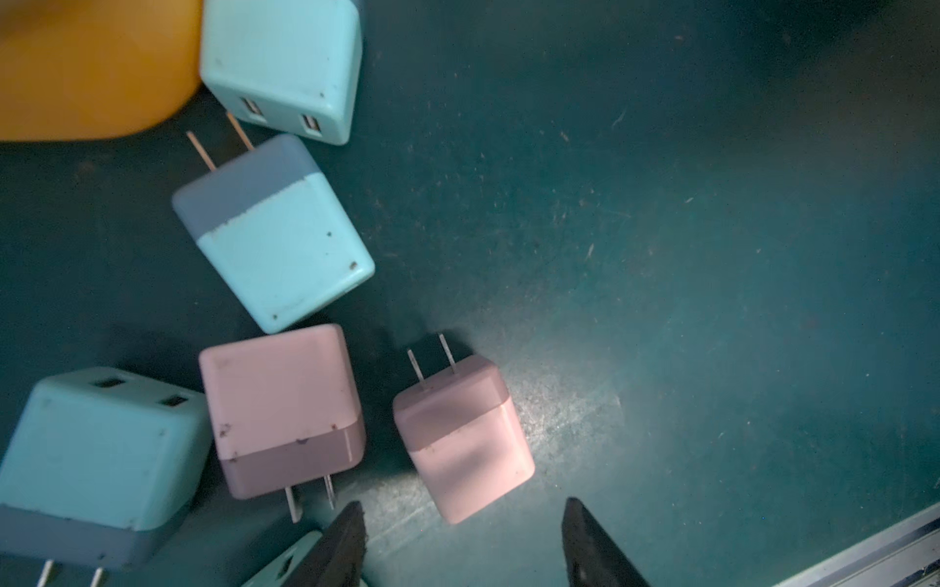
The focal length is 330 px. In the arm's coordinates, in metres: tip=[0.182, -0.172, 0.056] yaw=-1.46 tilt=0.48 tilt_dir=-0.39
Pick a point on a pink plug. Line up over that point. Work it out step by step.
Pink plug: at (461, 436)
Going straight down, the gripper lands at: (451, 467)
Error right in the picture ≈ 0.003 m
Error up in the picture ≈ 0.010 m
Picture right, in the arm's axes = (cos(yaw), sin(yaw)) = (cos(-1.46), sin(-1.46)) = (0.111, -0.994)
Picture up, in the arm's axes = (-sin(yaw), cos(yaw)) = (0.994, 0.111)
Move = error right * picture right + error up * picture up = 0.003 * (0.111, -0.994) + 0.010 * (0.994, 0.111) = (0.010, -0.002) m
Goal = tip + move = (0.182, -0.172) + (0.010, -0.002) = (0.192, -0.174) m
Distance to move = sqrt(0.010^2 + (-0.002)^2) = 0.010 m
Lined up before the move (within 0.02 m)? 0.010 < 0.02, so yes
